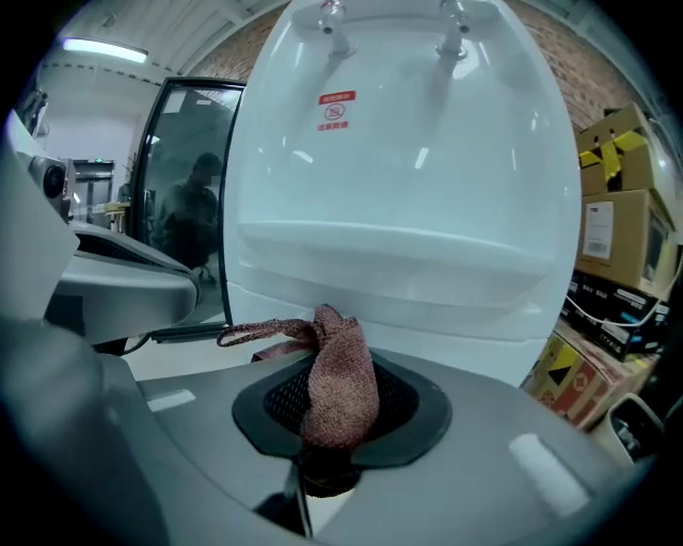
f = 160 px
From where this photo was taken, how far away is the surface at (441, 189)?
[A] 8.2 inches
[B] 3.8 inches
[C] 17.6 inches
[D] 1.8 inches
[B] 3.8 inches
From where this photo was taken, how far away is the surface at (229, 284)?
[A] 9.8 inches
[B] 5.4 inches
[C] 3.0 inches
[B] 5.4 inches
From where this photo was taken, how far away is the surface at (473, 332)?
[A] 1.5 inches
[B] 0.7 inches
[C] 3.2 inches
[C] 3.2 inches
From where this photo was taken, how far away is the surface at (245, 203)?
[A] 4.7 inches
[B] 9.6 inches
[A] 4.7 inches
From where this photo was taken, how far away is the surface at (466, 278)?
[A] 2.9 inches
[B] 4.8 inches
[A] 2.9 inches
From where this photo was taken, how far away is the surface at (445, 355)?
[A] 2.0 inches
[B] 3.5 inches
[B] 3.5 inches
